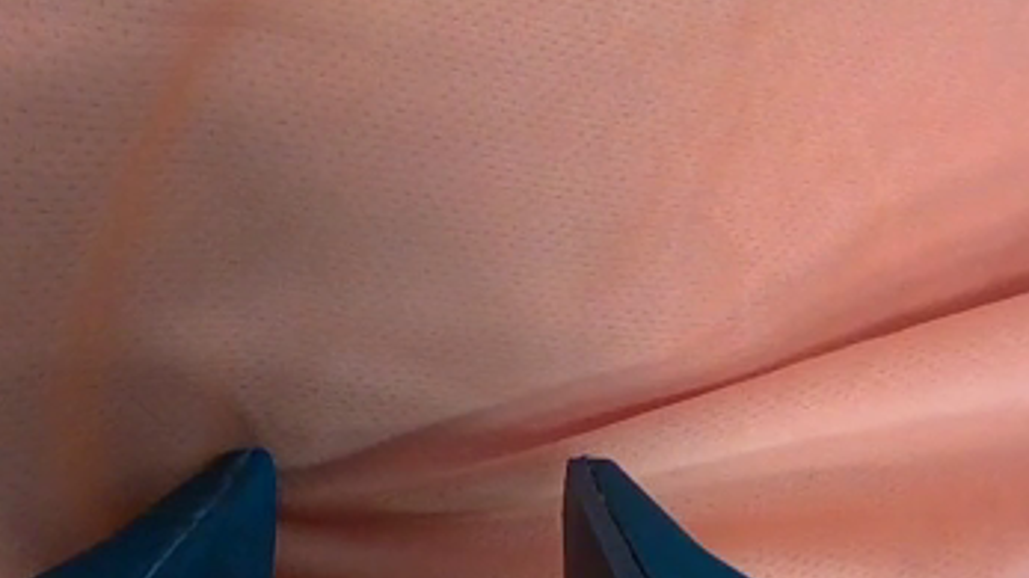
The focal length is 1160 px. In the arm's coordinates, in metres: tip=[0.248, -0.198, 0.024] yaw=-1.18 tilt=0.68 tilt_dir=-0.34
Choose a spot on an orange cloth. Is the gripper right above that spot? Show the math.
Orange cloth: pixel (496, 63)
Spot straight below the gripper: (409, 477)
Gap right in the picture: about 0.013 m
Gap up in the picture: about 0.052 m
Picture right, in the arm's axes = (cos(yaw), sin(yaw)) = (cos(-1.18), sin(-1.18)) = (0.381, -0.925)
Picture up, in the arm's axes = (-sin(yaw), cos(yaw)) = (0.925, 0.381)
Move = gap right * picture right + gap up * picture up = 0.013 * (0.381, -0.925) + 0.052 * (0.925, 0.381) = (0.053, 0.008) m
Target = tip + move = (0.248, -0.198) + (0.053, 0.008) = (0.301, -0.190) m
Length of the move = sqrt(0.053^2 + 0.008^2) = 0.054 m
Lined up (within 0.02 m)? 0.054 >= 0.02, so no
